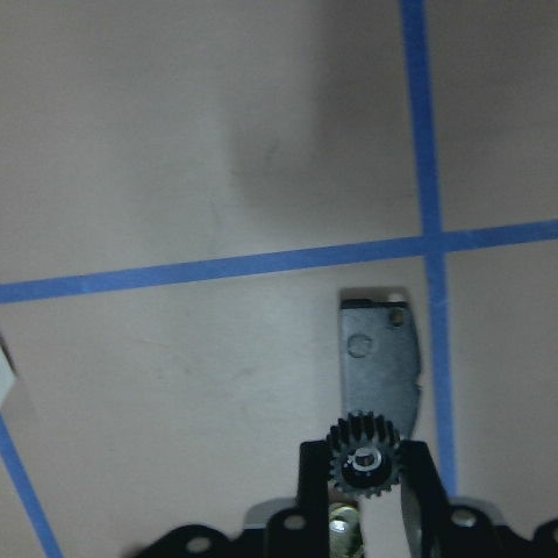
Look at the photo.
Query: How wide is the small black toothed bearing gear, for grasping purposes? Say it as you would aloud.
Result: two centimetres
